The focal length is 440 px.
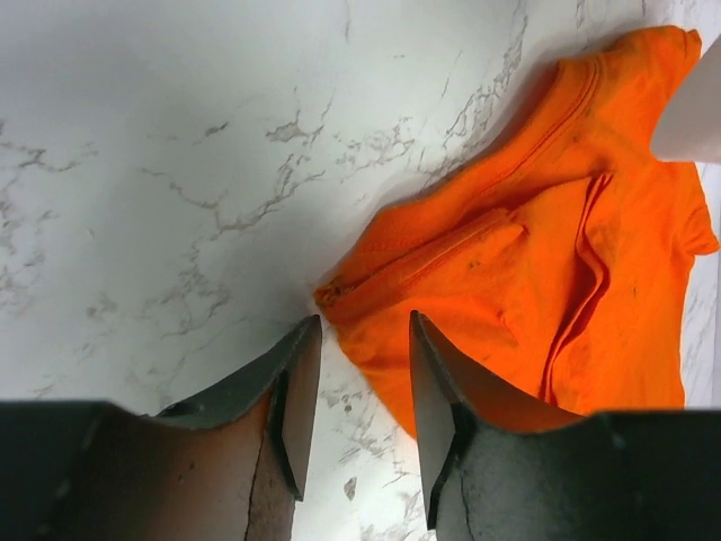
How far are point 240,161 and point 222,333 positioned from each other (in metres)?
0.050

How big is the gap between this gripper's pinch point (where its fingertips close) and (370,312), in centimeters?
0.8

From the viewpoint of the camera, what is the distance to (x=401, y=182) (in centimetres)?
16.7

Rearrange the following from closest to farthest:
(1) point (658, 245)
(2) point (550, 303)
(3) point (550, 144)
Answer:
(3) point (550, 144), (2) point (550, 303), (1) point (658, 245)

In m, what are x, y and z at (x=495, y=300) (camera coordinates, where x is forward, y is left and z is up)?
(0.204, -0.059, -0.013)

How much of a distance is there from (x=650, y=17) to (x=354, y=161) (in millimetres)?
263

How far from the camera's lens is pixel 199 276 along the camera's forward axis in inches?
4.86

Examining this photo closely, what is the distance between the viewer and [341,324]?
0.155m

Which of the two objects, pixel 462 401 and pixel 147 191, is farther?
pixel 147 191

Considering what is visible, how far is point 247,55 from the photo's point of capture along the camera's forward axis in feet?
0.394

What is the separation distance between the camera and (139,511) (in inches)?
1.59

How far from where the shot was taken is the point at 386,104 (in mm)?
155

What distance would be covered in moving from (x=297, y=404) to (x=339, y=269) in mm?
61

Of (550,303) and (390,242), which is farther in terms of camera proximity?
(550,303)

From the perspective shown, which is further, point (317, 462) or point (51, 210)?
point (317, 462)

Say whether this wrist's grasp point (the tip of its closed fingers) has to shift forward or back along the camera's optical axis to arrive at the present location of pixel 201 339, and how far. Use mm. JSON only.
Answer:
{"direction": "back", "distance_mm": 22}

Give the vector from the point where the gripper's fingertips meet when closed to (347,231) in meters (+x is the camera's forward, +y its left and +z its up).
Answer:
(0.005, 0.005, 0.033)

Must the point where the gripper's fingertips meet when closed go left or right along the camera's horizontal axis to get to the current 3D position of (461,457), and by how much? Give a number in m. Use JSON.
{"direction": "right", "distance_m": 0.017}

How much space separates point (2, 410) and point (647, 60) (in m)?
0.310

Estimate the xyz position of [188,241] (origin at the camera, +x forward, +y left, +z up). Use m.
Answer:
(0.120, 0.048, 0.008)

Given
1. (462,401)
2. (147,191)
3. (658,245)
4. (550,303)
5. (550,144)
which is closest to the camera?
(462,401)

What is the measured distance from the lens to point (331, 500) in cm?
17.6

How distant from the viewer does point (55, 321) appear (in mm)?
103

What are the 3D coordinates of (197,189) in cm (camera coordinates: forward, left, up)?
(11.8, 4.5, 2.2)

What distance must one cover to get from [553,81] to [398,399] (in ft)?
0.523

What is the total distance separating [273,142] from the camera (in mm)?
130

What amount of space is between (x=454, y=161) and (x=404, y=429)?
116mm
